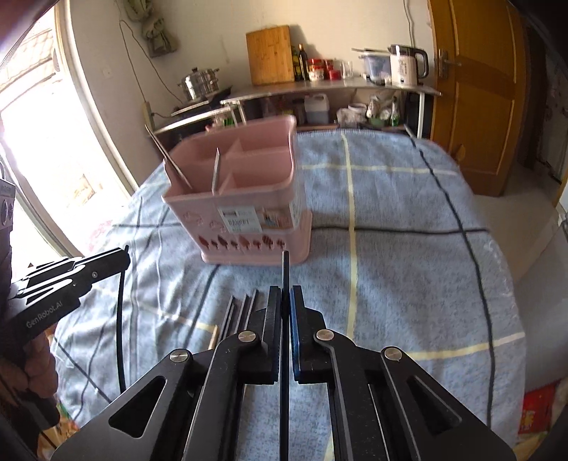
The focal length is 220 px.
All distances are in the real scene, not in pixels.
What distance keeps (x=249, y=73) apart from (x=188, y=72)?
20.67 inches

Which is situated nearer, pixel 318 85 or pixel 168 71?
pixel 318 85

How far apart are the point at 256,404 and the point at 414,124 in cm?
153.2

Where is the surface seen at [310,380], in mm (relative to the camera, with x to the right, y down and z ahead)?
(10, 50, 65)

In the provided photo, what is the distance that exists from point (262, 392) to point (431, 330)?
6.75 inches

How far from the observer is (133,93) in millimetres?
984

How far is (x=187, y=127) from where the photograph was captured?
131.2 centimetres

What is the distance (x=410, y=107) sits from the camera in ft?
3.449

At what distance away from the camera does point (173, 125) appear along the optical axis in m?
1.165

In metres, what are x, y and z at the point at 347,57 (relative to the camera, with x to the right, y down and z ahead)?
(0.428, -1.194, 1.024)

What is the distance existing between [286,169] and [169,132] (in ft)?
5.228

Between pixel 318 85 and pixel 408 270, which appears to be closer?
pixel 408 270

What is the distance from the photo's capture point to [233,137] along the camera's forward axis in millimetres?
241

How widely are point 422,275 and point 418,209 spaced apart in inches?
4.37

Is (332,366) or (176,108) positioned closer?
(332,366)

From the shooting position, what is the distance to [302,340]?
7.7 cm

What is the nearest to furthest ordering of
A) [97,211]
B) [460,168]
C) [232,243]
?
[232,243] < [460,168] < [97,211]

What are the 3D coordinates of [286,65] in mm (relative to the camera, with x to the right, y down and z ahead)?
(25, -1141, 1111)

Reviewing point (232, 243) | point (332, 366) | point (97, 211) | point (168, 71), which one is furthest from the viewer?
point (97, 211)

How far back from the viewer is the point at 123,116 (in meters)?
0.989

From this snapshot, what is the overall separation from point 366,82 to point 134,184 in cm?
162.4

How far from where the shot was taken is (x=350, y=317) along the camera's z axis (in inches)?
7.75

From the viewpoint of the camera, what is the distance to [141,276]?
28.8 centimetres
